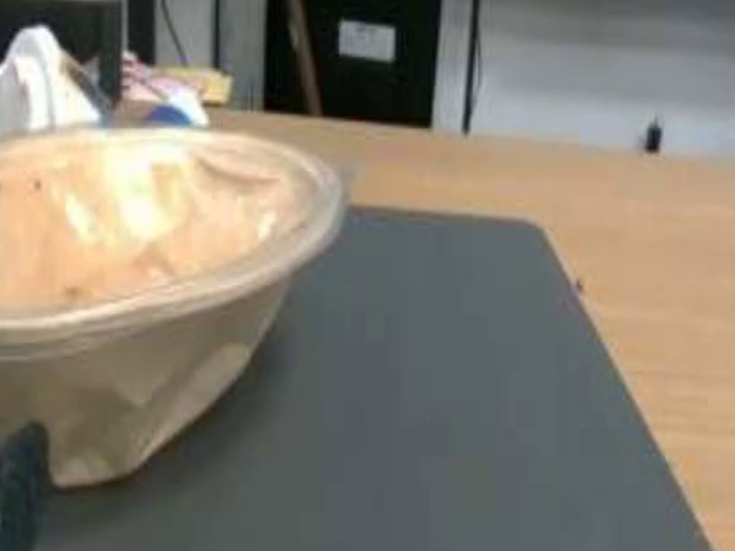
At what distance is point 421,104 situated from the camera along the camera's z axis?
281.1 cm

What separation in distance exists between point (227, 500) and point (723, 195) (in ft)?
1.832

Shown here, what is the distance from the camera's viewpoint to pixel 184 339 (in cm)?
27.2

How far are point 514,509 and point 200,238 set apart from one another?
0.169m

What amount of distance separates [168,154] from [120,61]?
39.8cm

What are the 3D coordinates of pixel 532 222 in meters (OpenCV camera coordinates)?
(0.115, -0.026, 0.621)

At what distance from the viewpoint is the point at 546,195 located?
0.678 m

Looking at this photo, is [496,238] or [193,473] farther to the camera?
[496,238]

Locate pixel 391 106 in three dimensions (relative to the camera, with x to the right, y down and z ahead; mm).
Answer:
(70, -389, 2787)

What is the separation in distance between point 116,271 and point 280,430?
9.5 centimetres

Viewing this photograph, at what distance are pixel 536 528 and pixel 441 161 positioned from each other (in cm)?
45.5

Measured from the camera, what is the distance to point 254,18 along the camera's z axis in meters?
2.578

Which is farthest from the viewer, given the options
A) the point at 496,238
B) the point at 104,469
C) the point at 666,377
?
the point at 496,238

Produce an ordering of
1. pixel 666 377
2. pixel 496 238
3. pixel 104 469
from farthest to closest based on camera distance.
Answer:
1. pixel 496 238
2. pixel 666 377
3. pixel 104 469

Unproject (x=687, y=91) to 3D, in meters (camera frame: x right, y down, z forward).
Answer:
(1.013, -0.428, 2.864)

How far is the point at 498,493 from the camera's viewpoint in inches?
12.56

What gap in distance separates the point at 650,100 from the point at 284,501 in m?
2.772

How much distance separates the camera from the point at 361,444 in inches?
13.31

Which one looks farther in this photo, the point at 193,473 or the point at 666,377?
the point at 666,377

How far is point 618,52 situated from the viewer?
9.288ft

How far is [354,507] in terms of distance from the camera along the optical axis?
0.302 metres

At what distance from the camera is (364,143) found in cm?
76.8
